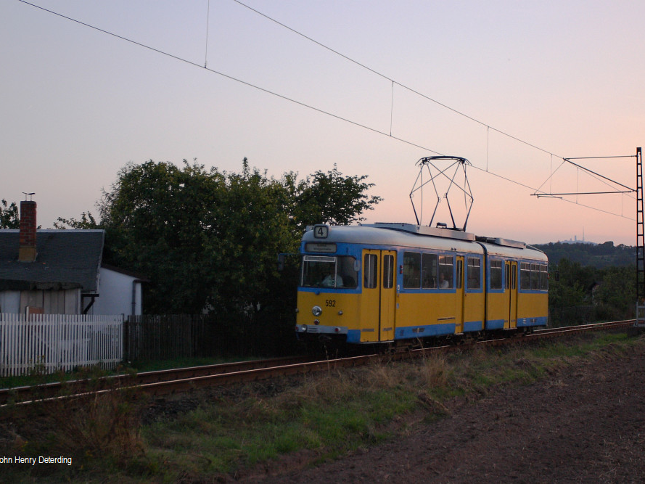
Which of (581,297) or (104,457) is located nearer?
(104,457)

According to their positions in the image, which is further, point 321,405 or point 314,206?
point 314,206

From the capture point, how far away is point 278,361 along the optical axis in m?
17.2

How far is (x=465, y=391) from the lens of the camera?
13074mm

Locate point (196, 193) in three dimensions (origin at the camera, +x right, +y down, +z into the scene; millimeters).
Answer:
(-4117, -1586, 22600)

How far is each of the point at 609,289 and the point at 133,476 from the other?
2158 inches

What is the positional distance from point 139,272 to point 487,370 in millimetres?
13077

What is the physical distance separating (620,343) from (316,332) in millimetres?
12870

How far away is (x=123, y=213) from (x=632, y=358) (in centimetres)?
1706

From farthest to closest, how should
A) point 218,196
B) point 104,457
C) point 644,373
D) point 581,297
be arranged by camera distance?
1. point 581,297
2. point 218,196
3. point 644,373
4. point 104,457

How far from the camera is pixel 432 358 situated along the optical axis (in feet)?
53.7

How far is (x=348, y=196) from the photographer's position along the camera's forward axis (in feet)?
110

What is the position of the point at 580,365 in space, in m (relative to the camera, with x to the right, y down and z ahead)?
(6.66, 3.19, 17.91)

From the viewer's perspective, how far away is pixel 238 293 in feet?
73.0

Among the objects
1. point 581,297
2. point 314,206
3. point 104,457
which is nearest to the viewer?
point 104,457

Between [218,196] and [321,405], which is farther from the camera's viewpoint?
[218,196]

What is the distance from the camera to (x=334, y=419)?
9922 millimetres

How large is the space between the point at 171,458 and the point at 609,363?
14975mm

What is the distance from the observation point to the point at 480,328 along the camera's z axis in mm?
21211

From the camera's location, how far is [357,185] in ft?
111

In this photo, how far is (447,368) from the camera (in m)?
14.2

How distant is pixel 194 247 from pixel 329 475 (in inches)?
629

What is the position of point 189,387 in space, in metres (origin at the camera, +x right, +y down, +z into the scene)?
(-2.34, 2.55, 12.20)
